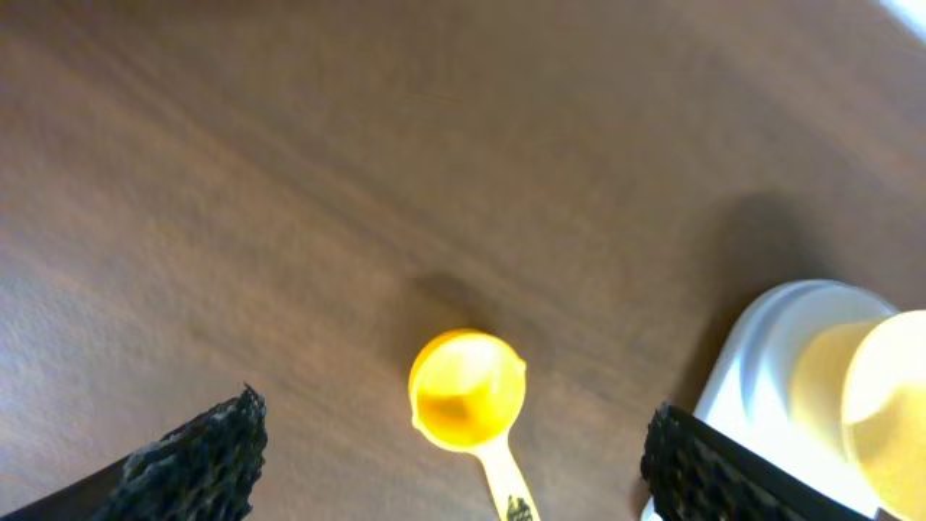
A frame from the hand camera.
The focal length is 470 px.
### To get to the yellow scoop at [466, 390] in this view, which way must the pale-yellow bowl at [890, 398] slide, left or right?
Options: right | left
left

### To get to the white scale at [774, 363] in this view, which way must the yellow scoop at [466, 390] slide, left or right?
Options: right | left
right

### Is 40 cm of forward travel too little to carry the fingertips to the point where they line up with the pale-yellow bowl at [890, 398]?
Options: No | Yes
No

